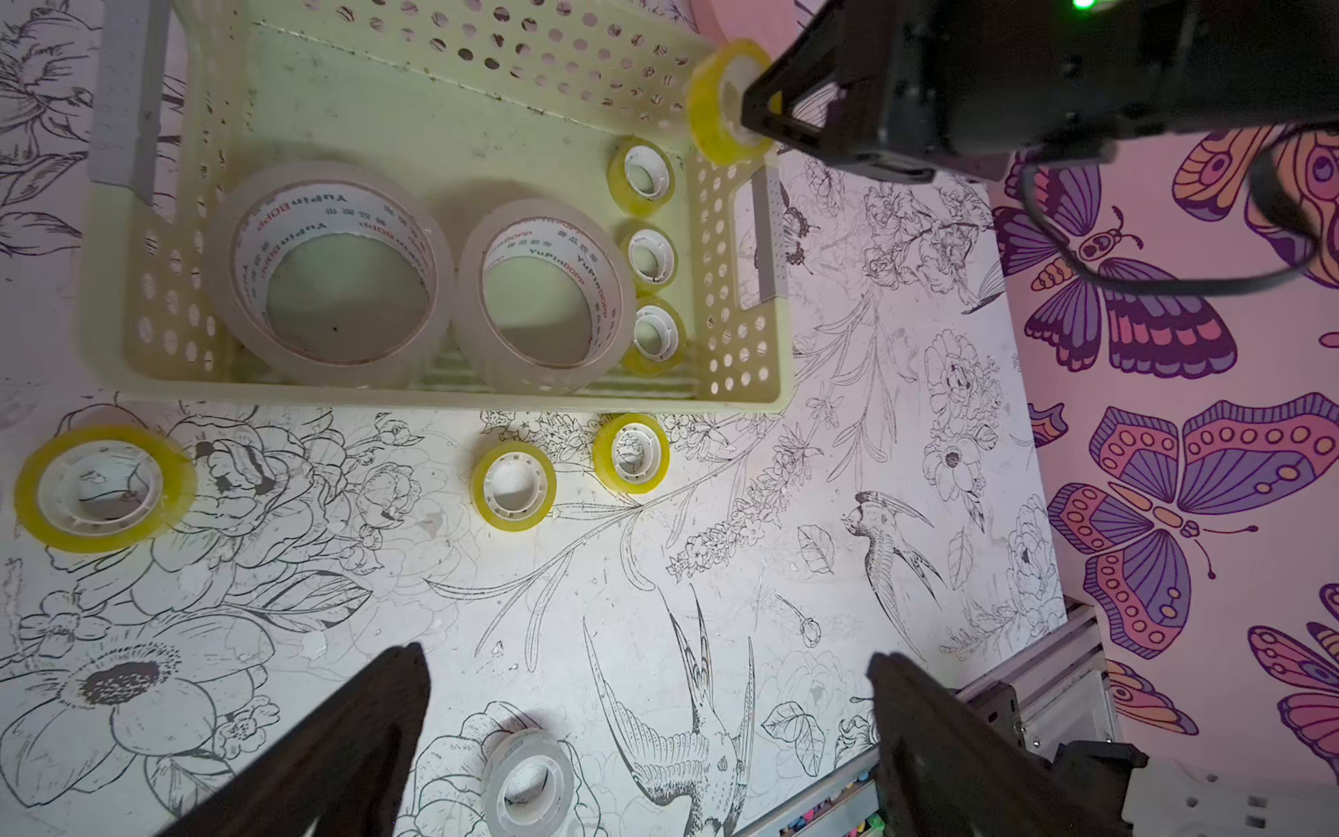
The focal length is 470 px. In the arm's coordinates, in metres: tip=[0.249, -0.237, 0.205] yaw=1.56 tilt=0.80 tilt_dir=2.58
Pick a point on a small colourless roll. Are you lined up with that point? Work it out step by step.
Small colourless roll: at (528, 786)
Where the gripper would land if lowered straight down: (484, 567)
Offset right in the image ≈ 0.030 m
Offset up in the image ≈ -0.112 m
Image right, in the arm's axes = (cos(yaw), sin(yaw)) = (cos(1.56), sin(1.56)) = (0.011, 1.000)
Image up, in the arm's axes = (-sin(yaw), cos(yaw)) = (-1.000, 0.011)
Move = offset right × image right + offset up × image up = 0.030 × (0.011, 1.000) + (-0.112) × (-1.000, 0.011) = (0.112, 0.029) m
New position = tip + move = (0.249, -0.237) + (0.112, 0.029) = (0.361, -0.208) m
Length of the move = √(0.112² + 0.029²) = 0.116 m
Lined up (within 0.02 m)? 0.116 ≥ 0.02, so no
